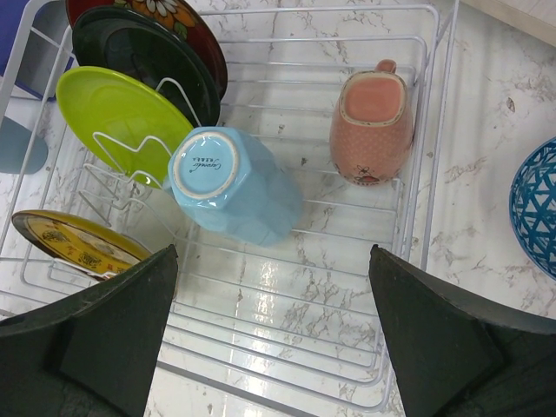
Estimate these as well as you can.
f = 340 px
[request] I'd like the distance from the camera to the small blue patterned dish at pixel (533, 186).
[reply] roughly 265 mm
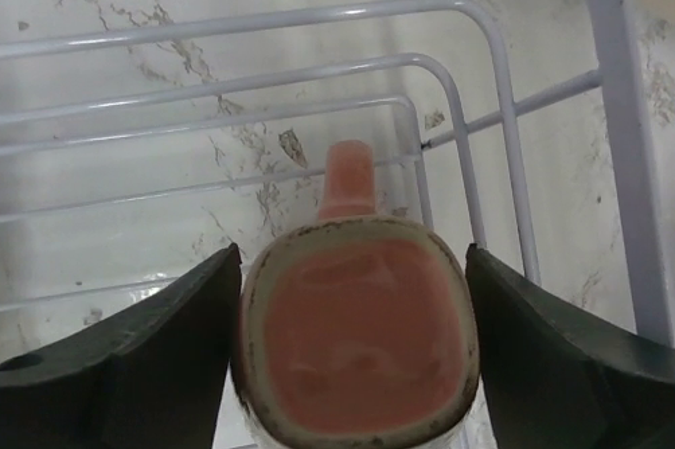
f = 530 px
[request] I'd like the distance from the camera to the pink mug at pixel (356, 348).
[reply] roughly 100 mm
